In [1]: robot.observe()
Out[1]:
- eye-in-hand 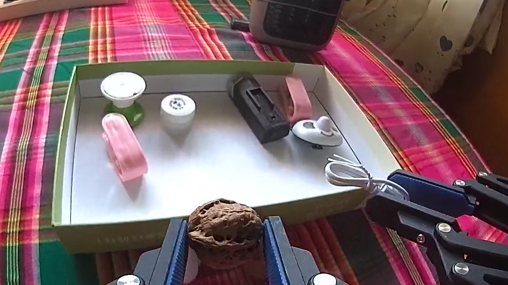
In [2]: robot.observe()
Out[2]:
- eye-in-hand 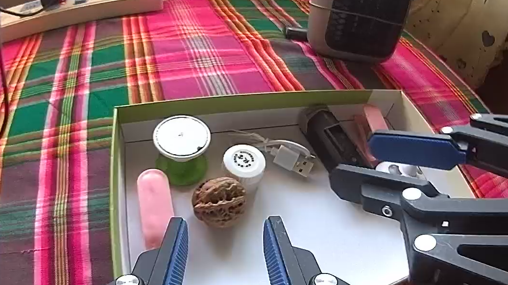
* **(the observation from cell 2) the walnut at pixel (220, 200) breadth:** 3 cm.
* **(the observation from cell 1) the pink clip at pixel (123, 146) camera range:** 18 cm.
